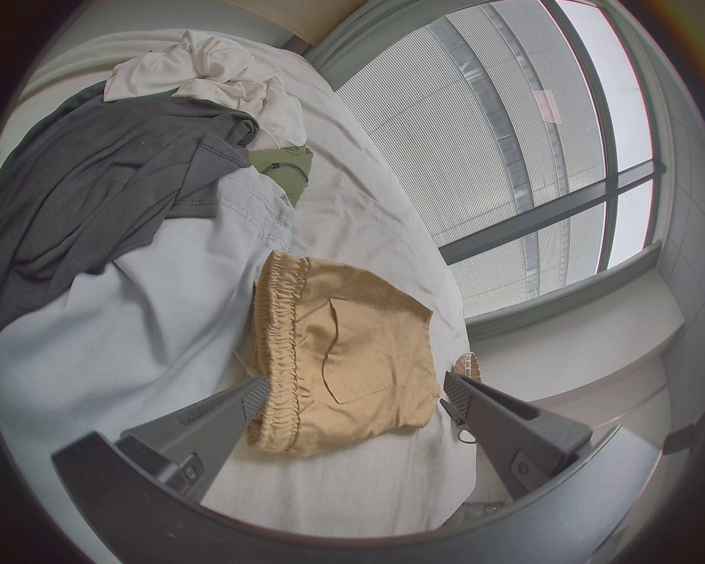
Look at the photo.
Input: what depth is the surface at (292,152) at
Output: 23.8 cm.
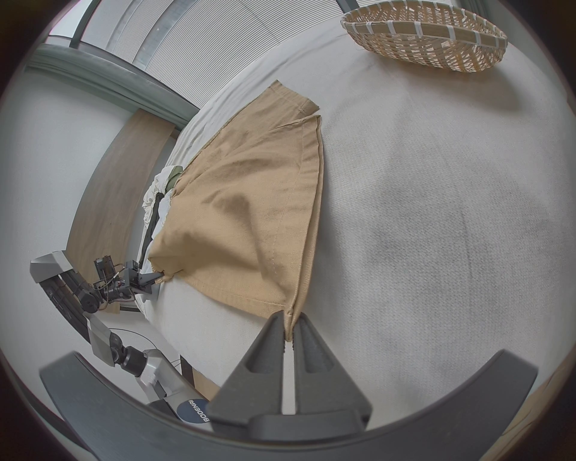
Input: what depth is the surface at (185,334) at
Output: 23.6 cm.
